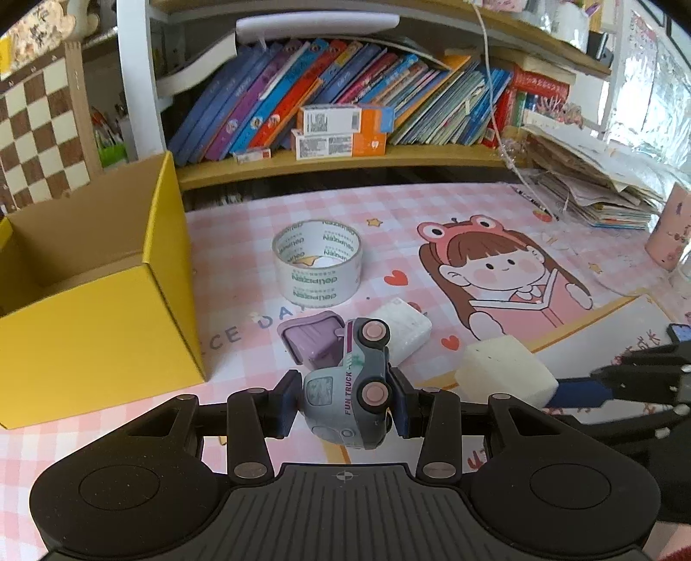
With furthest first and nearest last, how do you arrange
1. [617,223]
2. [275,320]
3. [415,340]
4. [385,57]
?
[617,223] > [385,57] > [275,320] > [415,340]

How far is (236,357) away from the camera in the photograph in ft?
0.812

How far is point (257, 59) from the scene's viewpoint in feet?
1.231

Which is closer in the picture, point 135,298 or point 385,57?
point 135,298

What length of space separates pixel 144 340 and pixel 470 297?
0.289m

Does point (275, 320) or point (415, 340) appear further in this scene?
point (275, 320)

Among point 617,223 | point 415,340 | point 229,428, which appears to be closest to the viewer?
point 229,428

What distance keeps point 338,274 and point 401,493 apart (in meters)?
0.227

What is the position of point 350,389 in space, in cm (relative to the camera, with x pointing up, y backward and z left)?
(-3.5, -12.2, -0.2)

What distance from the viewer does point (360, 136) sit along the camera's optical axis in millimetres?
456

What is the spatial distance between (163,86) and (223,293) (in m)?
0.314

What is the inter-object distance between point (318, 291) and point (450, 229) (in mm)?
219

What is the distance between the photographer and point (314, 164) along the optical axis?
0.458 meters

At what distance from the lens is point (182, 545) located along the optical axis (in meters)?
0.037

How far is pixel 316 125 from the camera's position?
1.384ft

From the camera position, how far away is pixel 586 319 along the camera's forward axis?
29.0 centimetres

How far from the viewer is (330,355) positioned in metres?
0.143

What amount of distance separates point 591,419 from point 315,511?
0.882ft

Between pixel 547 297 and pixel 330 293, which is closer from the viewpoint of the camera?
pixel 330 293

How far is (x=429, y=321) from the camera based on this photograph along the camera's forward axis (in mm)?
247

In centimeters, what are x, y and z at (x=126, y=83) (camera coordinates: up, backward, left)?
(26.9, -26.4, 27.5)

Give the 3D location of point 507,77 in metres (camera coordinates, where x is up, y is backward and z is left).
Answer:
(0.450, -0.479, -0.328)

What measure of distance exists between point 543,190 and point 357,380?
0.641m
